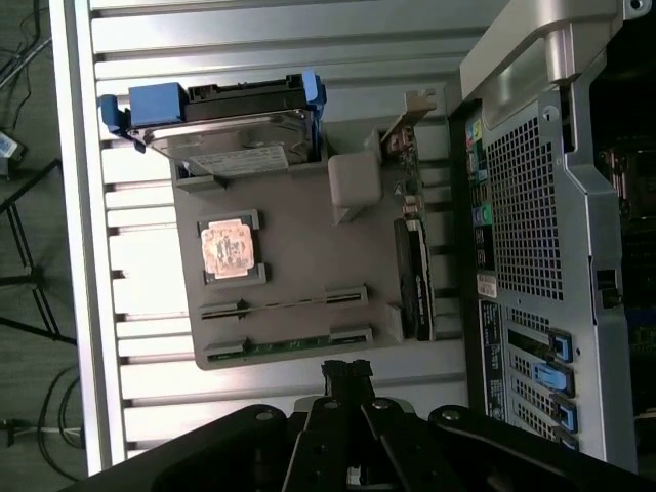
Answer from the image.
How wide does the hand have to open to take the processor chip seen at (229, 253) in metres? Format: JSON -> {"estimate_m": 0.042}
